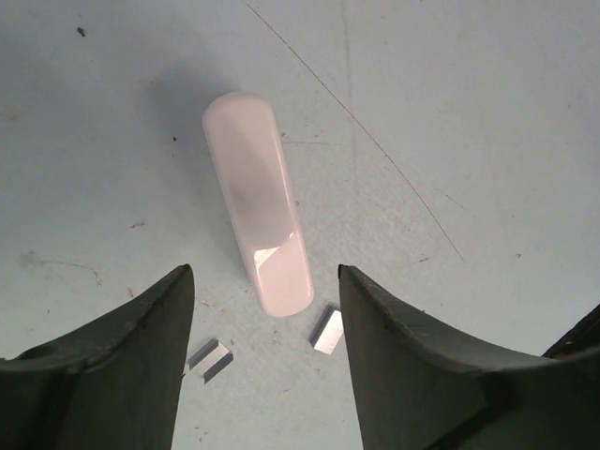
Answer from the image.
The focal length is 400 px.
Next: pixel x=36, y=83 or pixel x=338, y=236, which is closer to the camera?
pixel x=36, y=83
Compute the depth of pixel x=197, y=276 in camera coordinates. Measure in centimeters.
21.6
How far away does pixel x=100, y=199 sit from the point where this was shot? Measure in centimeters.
19.7
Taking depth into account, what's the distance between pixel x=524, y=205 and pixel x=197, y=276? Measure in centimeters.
19.9
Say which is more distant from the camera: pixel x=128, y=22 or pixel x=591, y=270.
pixel x=591, y=270
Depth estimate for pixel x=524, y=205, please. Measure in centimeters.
25.3
